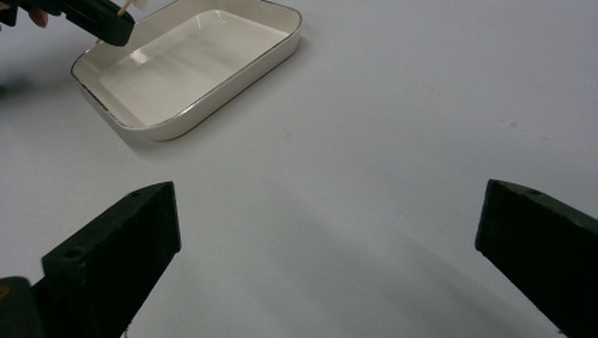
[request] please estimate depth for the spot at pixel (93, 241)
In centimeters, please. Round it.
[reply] The depth is 6 cm.
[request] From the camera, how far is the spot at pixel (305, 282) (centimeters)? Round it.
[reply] Around 12 cm.
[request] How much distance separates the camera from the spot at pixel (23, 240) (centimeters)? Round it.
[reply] Depth: 17 cm.
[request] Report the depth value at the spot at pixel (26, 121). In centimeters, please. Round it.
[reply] Roughly 24 cm from the viewpoint.
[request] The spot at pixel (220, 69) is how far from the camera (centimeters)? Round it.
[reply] I'd estimate 23 cm.
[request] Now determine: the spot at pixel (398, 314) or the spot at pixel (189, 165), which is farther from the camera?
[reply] Probably the spot at pixel (189, 165).
